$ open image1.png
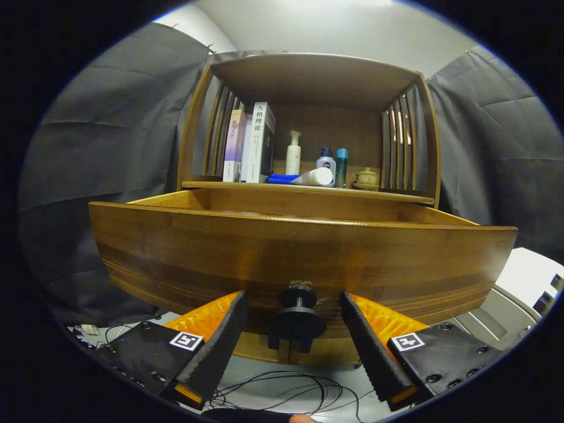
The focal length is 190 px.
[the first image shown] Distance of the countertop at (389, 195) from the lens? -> Looks like 32.3 centimetres.
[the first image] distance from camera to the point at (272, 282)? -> The camera is 13.7 centimetres from the point at (272, 282).
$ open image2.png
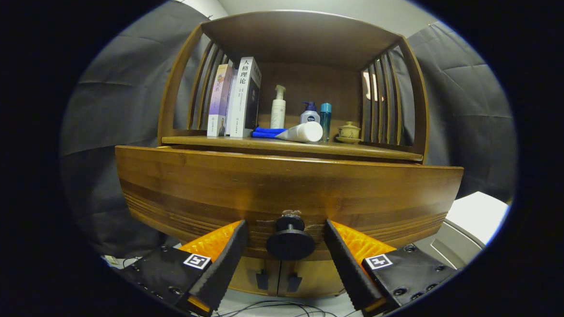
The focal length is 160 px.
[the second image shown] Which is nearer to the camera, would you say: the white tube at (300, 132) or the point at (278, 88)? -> Closer: the white tube at (300, 132)
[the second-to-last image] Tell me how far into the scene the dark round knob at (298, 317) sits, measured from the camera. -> Close to 10.7 centimetres.
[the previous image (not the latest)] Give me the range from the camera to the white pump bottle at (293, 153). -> Close to 56.1 centimetres.
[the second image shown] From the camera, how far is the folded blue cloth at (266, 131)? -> I'd say 41.5 centimetres.
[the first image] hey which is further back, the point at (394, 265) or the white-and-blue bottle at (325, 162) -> Probably the white-and-blue bottle at (325, 162).
